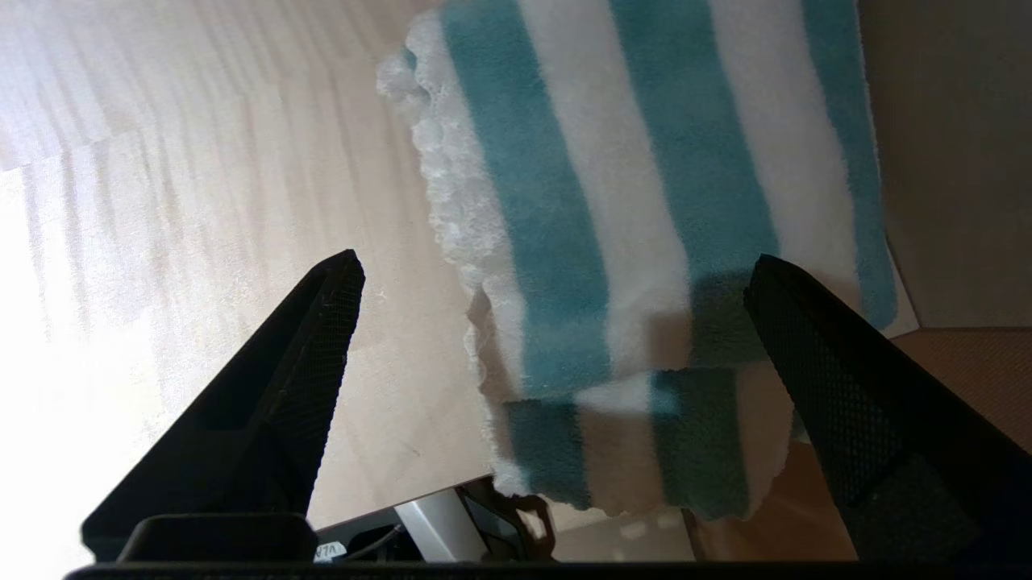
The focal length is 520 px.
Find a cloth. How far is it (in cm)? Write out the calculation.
Position in the image: (645, 202)
Endpoints: (461, 279), (882, 215)
Span in pixels = sqrt((882 - 461)^2 + (279 - 215)^2) = 426 px
Actual span: about 14.9 cm
Depth = focal length * actual span / span in pixels = 520 * 14.9 / 426 = 18.2 cm
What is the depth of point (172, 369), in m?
0.23
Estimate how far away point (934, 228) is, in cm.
20.9
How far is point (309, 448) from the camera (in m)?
0.09
